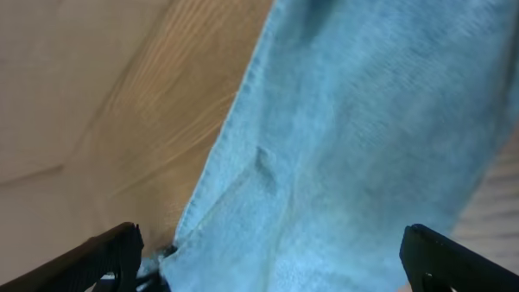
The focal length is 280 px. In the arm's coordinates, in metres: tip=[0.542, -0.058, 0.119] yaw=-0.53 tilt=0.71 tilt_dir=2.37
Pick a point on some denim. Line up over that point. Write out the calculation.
Denim: at (360, 136)
Spot straight below the gripper: (390, 150)
Offset right in the picture ≈ -0.021 m
Offset up in the picture ≈ 0.005 m
Picture right, in the arm's axes = (cos(yaw), sin(yaw)) = (cos(-0.53), sin(-0.53)) = (0.863, -0.506)
Picture up, in the arm's axes = (-sin(yaw), cos(yaw)) = (0.506, 0.863)
Move = offset right * picture right + offset up * picture up = -0.021 * (0.863, -0.506) + 0.005 * (0.506, 0.863) = (-0.016, 0.015) m
Goal = tip + move = (0.542, -0.058) + (-0.016, 0.015) = (0.526, -0.043) m
Length of the move = sqrt((-0.016)^2 + 0.015^2) = 0.022 m
Lined up already (within 0.02 m)? 0.022 >= 0.02, so no
